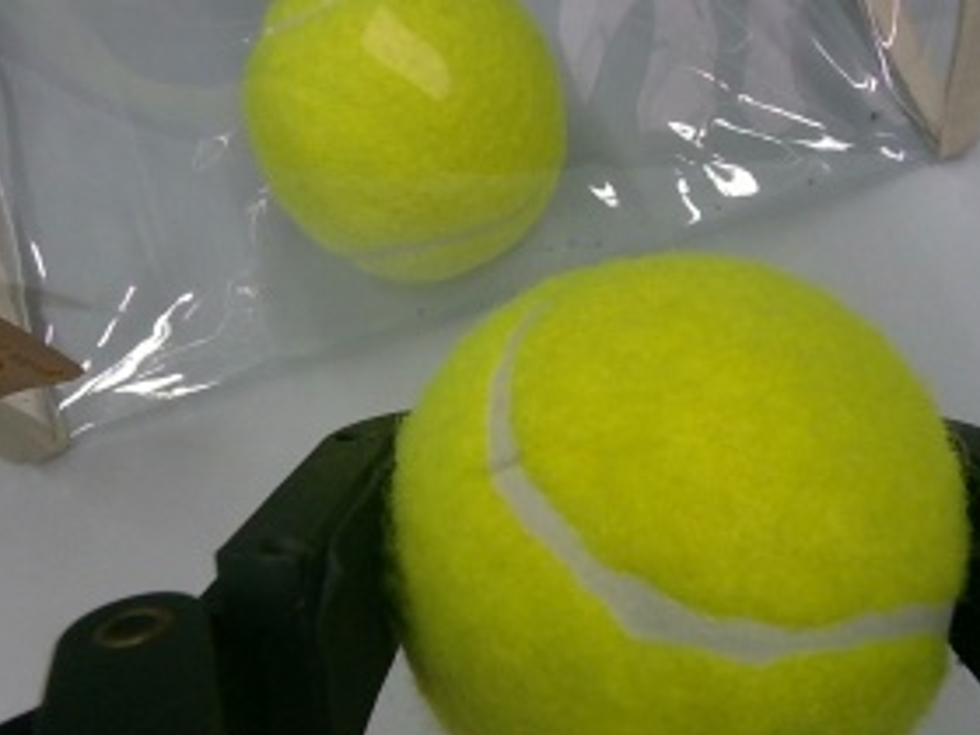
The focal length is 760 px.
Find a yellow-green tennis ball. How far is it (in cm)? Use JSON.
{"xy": [684, 526], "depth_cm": 6.6}
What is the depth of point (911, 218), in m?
0.198
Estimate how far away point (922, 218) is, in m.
0.198
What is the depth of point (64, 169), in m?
0.199
